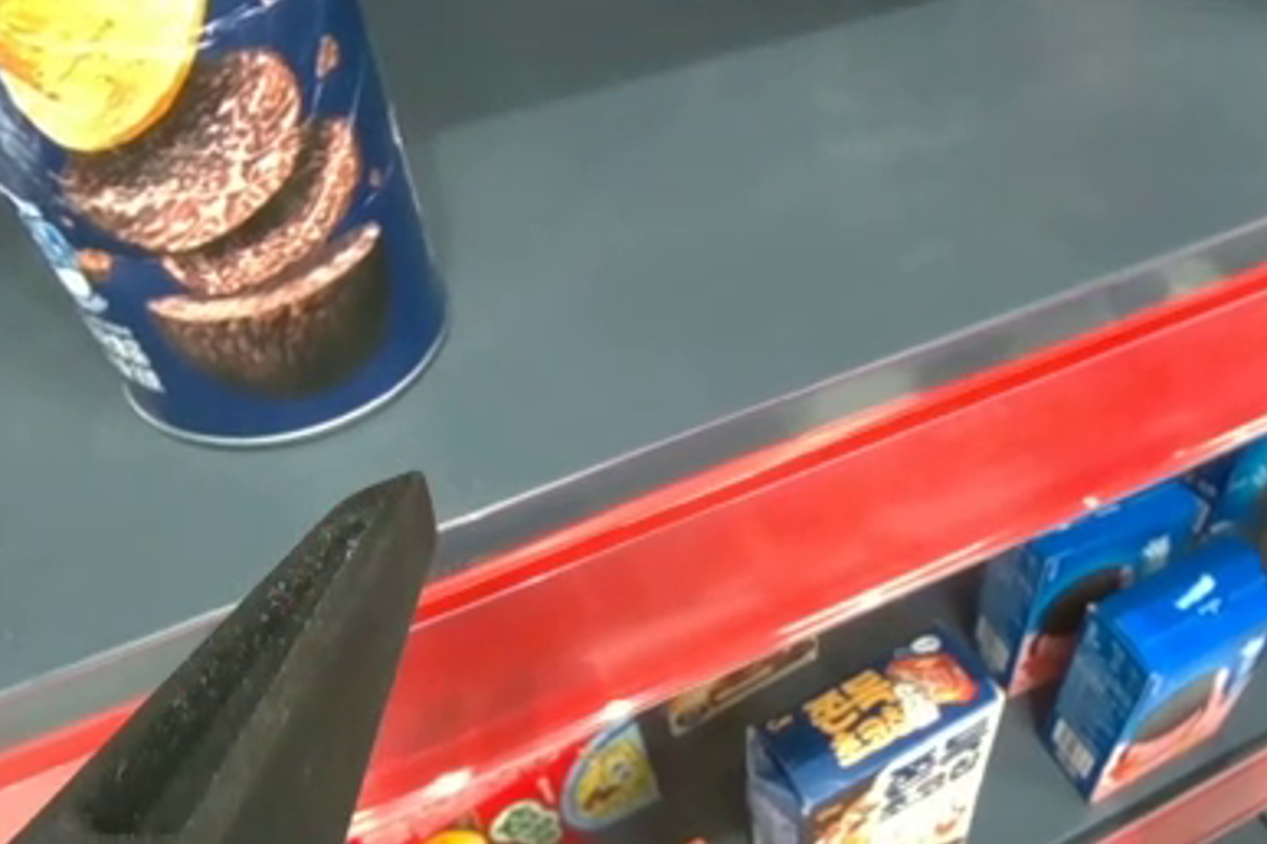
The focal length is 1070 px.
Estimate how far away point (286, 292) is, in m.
0.19
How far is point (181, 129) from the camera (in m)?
0.16
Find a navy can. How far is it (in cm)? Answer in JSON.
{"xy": [168, 106], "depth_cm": 15.9}
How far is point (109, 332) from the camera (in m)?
0.19
